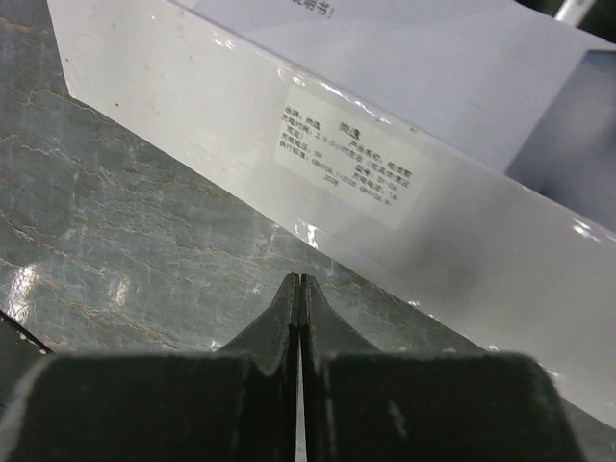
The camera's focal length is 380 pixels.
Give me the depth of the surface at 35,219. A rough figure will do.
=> 237 millimeters.
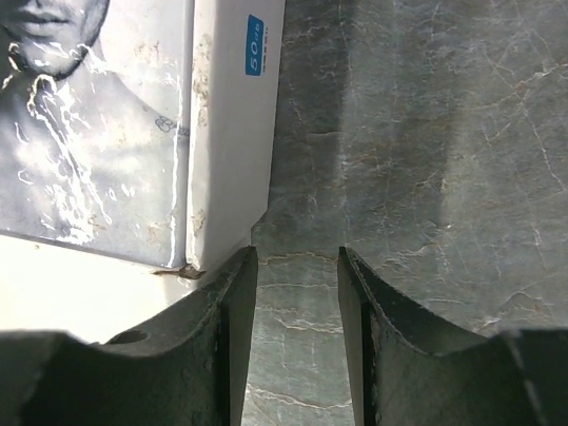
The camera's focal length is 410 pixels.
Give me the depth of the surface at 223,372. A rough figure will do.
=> 90 millimeters.
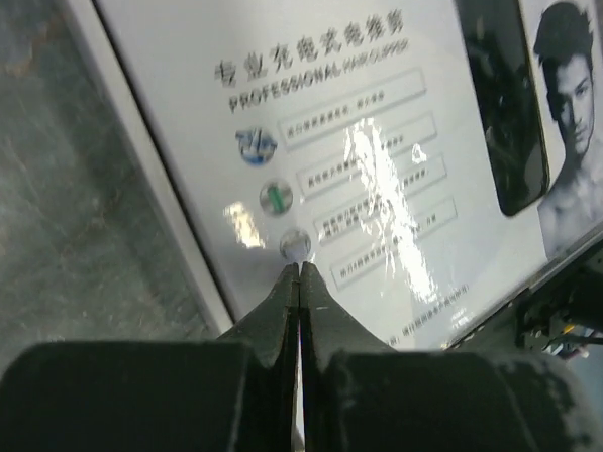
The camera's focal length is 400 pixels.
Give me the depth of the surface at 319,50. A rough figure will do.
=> 154 millimeters.
